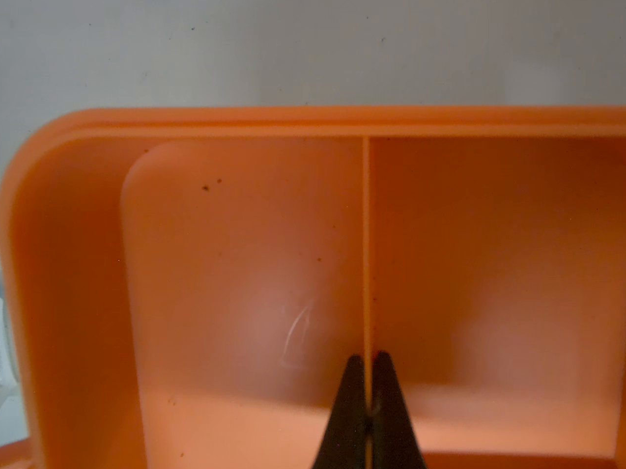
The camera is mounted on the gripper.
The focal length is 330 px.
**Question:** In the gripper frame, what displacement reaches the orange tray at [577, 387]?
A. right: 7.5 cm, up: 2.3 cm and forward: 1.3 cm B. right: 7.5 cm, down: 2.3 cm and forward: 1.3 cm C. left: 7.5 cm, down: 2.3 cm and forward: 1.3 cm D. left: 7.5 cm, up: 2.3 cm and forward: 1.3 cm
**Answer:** B

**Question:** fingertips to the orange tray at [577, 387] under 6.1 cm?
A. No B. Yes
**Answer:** A

